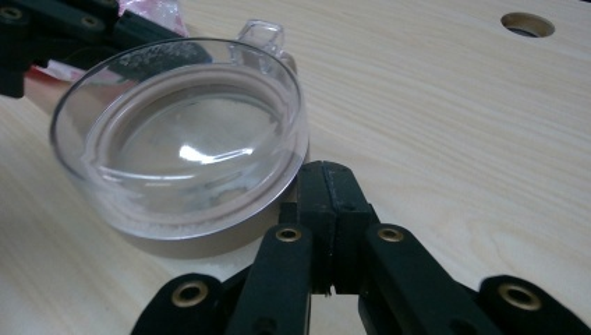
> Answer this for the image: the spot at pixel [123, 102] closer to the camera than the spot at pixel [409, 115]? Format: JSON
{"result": true}
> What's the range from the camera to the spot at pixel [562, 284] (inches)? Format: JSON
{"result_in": 6.4}
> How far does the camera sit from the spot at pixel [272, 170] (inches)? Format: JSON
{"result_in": 4.2}
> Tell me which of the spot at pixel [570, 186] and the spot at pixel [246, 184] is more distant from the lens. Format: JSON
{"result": "spot at pixel [570, 186]"}
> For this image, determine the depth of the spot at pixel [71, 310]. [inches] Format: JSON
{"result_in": 6.3}
